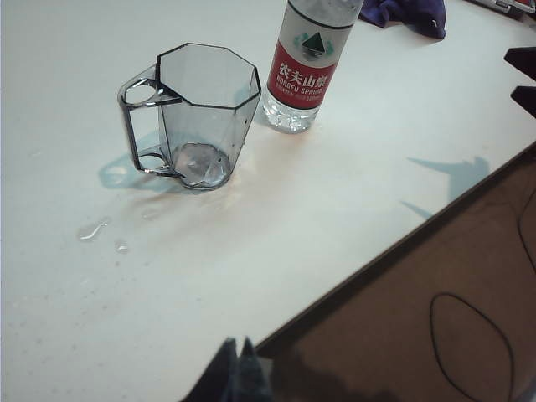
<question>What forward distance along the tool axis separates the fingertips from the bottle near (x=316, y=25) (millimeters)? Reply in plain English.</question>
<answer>To be level with the bottle near (x=316, y=25), the gripper must still advance 301 millimeters.</answer>
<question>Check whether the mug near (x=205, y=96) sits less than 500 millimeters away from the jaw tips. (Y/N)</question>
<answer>Y.</answer>
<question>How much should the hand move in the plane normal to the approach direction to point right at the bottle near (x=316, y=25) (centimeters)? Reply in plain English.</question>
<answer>In the gripper's own frame, pointing the fingers straight at the bottle near (x=316, y=25) calls for a shift of 4.3 centimeters right and 5.3 centimeters up.</answer>
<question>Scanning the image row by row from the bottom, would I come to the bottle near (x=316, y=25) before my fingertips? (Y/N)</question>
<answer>N.</answer>
